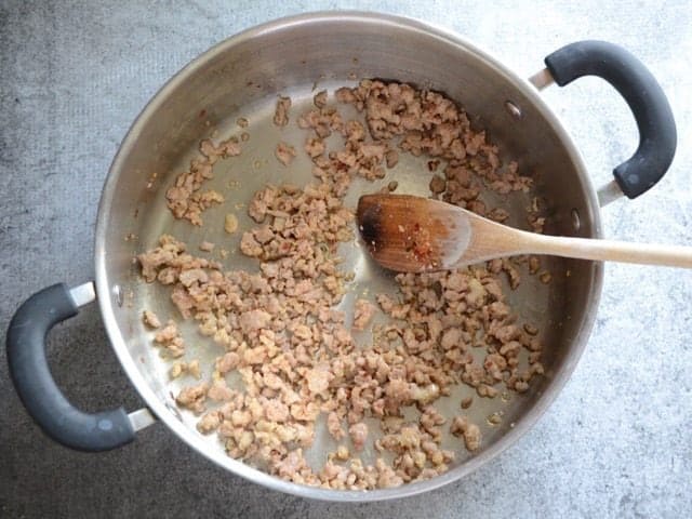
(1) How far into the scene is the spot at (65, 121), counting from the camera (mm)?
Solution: Its depth is about 761 millimeters.
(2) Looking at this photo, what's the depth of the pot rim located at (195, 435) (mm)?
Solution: Looks like 654 millimeters.
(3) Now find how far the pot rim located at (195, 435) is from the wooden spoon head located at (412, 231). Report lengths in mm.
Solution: About 173 millimeters.
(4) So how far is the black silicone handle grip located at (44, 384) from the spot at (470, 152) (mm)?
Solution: My estimate is 299 millimeters.
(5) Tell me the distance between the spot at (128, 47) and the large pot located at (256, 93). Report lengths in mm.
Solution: Roughly 95 millimeters in a straight line.
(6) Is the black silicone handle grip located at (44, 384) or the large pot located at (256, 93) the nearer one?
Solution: It looks like the black silicone handle grip is nearer.
